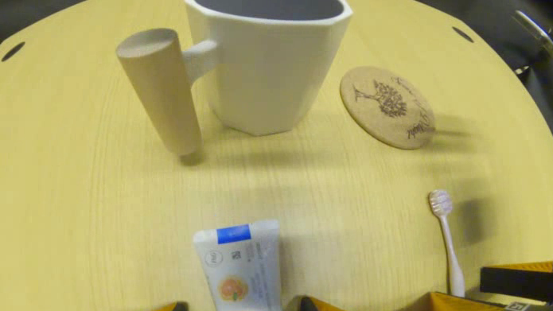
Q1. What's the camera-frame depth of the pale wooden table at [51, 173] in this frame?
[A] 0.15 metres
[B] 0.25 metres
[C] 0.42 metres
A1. [A]

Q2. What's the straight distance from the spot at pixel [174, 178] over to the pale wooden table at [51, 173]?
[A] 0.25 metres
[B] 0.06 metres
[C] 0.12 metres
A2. [C]

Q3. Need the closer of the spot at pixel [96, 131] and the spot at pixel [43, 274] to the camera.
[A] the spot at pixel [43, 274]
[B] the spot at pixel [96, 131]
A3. [A]

